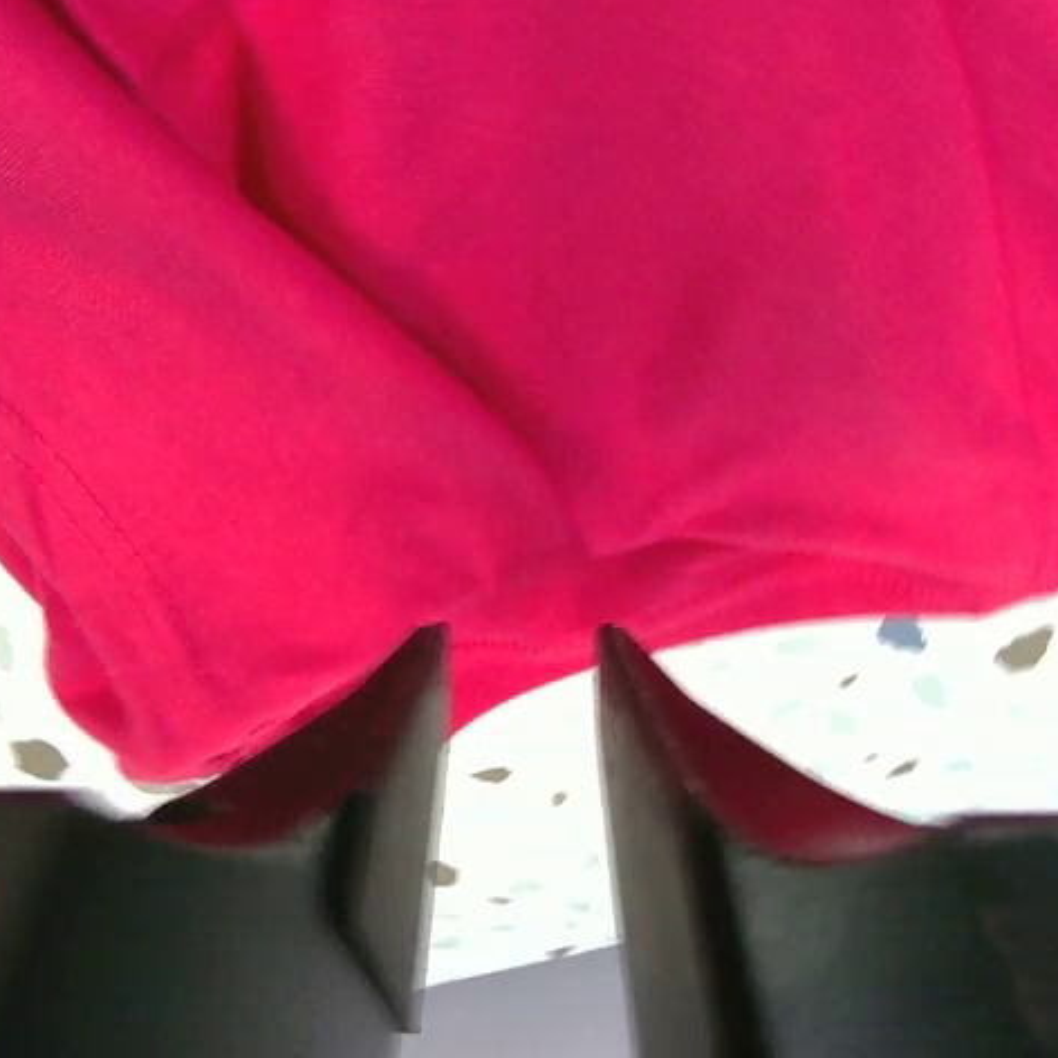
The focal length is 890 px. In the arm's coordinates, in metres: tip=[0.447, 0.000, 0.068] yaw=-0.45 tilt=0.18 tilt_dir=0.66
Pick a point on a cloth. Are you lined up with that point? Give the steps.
Cloth: at (231, 290)
Where the gripper would land: (504, 492)
Error right in the image ≈ -0.046 m
Error up in the image ≈ 0.044 m
Image right, in the arm's axes = (cos(yaw), sin(yaw)) = (cos(-0.45), sin(-0.45)) = (0.900, -0.435)
Image up, in the arm's axes = (-sin(yaw), cos(yaw)) = (0.435, 0.900)
Move = error right × image right + error up × image up = -0.046 × (0.900, -0.435) + 0.044 × (0.435, 0.900) = (-0.022, 0.060) m
Target = tip + move = (0.447, 0.000) + (-0.022, 0.060) = (0.425, 0.060) m
Distance to move = √((-0.022)² + 0.060²) = 0.064 m
Lined up (within 0.02 m)? 0.064 ≥ 0.02, so no
